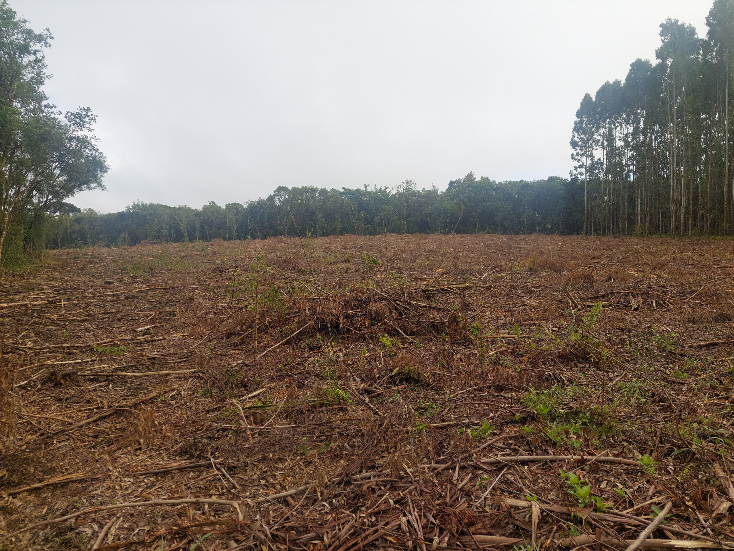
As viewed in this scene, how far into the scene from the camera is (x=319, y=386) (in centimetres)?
290

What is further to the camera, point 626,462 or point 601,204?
point 601,204

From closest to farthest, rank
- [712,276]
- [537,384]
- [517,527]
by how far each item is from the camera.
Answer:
[517,527], [537,384], [712,276]

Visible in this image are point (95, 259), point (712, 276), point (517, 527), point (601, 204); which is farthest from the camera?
point (601, 204)

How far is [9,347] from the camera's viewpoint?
3.67 m

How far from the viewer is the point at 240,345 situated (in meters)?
4.00

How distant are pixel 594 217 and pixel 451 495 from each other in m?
36.4

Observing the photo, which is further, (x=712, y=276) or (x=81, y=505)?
(x=712, y=276)

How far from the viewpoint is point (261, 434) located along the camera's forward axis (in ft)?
7.39

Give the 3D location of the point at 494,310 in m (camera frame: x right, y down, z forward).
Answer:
(1.90, 0.52, 5.04)

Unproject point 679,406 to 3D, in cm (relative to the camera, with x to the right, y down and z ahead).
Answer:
(215, 90, 231)

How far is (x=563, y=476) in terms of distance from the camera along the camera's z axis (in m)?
1.68

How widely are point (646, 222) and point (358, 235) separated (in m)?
21.4

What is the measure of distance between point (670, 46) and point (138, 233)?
1945 inches

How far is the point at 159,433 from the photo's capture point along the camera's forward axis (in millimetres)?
2279

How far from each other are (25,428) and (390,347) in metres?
2.92

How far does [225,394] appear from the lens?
284cm

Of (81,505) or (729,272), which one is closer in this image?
(81,505)

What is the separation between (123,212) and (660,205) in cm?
5478

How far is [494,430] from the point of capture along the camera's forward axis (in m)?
2.19

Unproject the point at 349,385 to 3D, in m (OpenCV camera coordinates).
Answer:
(-0.15, 0.94, 2.88)

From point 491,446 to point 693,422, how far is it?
1.32m

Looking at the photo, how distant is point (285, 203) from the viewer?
30.7m
